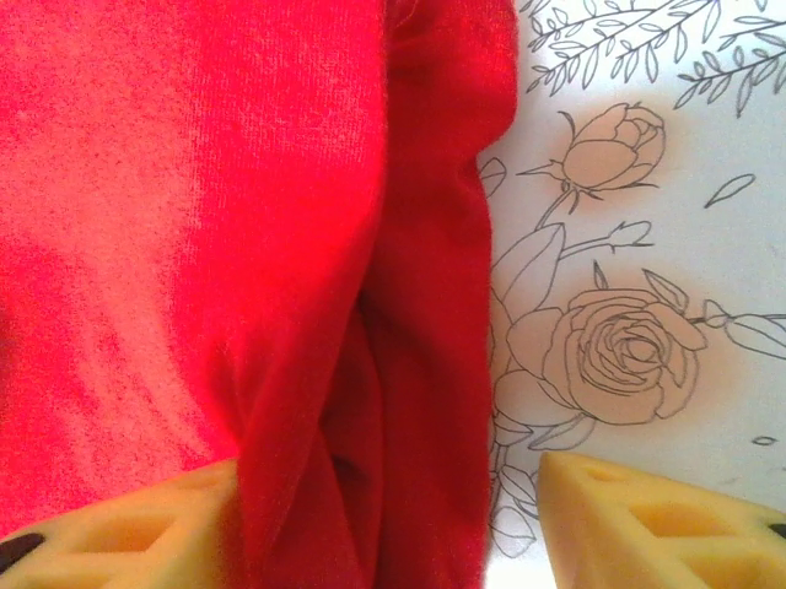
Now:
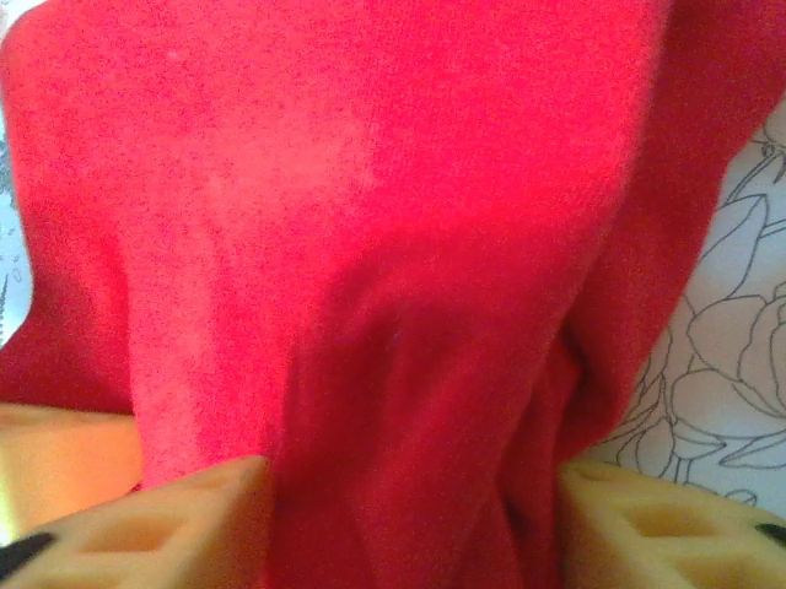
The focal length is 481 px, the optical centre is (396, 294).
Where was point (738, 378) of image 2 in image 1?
[542, 376]
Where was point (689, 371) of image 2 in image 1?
[507, 371]
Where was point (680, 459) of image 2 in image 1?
[500, 445]
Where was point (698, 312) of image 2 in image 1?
[514, 321]
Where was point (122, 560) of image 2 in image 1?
on the gripper
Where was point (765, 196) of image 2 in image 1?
[563, 225]
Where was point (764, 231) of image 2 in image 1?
[562, 254]
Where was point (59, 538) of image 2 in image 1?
on the gripper
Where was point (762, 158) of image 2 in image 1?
[561, 193]
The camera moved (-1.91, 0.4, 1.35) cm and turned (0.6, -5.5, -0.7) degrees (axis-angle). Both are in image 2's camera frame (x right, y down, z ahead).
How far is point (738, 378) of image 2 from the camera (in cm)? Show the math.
Match in image 1: (542, 376)
Lens distortion: small
With the camera's turn undone = (542, 376) rotated by (-0.6, 5.5, 0.7) degrees = (593, 386)
Parallax in x = 593 − 738 = -145 px
Pixels from centre = 593 − 396 = 197 px
Depth = (focal length × move right − pixels from centre × move ahead) / parallax = (481 × (-1.91) − 197 × 1.35) / (-145) = (-918.71 − 265.95) / (-145) = -1184.66 / (-145) = 8.2 cm
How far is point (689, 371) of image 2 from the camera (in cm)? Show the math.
Match in image 1: (507, 371)
Lens distortion: small
With the camera's turn undone = (507, 371) rotated by (-0.6, 5.5, 0.7) degrees = (556, 380)
Parallax in x = 556 − 689 = -133 px
Pixels from centre = 556 − 396 = 160 px
Depth = (focal length × move right − pixels from centre × move ahead) / parallax = (481 × (-1.91) − 160 × 1.35) / (-133) = (-918.71 − 216) / (-133) = -1134.71 / (-133) = 8.5 cm
